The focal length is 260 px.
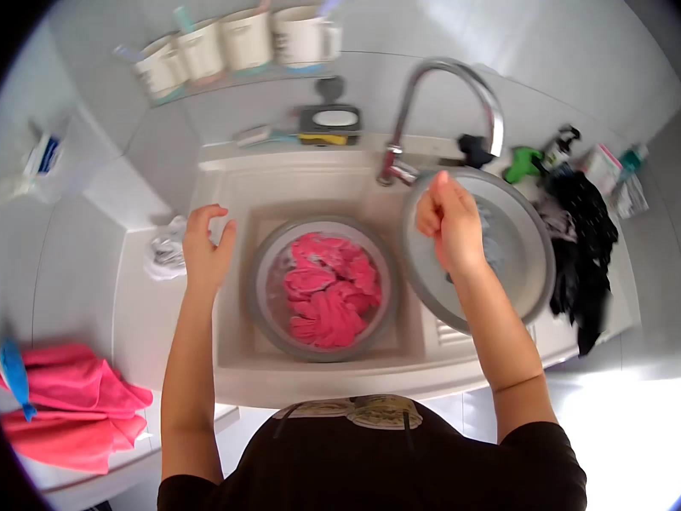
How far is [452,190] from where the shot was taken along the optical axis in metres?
0.258

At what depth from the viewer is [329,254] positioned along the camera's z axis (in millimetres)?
706

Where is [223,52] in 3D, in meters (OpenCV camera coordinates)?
(-0.199, -0.326, 0.297)

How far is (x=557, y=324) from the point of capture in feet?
1.628

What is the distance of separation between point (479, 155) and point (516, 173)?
15.8cm

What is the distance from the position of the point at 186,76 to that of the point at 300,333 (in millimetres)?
623

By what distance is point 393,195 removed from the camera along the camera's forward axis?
2.119 ft

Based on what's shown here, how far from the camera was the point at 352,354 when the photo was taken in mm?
608

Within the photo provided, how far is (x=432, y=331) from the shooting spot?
52.9 cm

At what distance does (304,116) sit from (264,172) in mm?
204

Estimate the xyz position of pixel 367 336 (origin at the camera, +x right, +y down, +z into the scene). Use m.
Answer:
(0.063, 0.198, 0.614)

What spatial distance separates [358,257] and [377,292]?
0.351 ft

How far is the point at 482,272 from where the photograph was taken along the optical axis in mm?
262

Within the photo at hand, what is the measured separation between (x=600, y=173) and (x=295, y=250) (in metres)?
1.098

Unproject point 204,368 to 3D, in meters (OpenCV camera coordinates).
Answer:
(-0.192, 0.155, 0.306)

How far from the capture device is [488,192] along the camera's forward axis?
67.9cm

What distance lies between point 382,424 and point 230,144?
65.9 cm

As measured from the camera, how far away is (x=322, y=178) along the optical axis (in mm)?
655
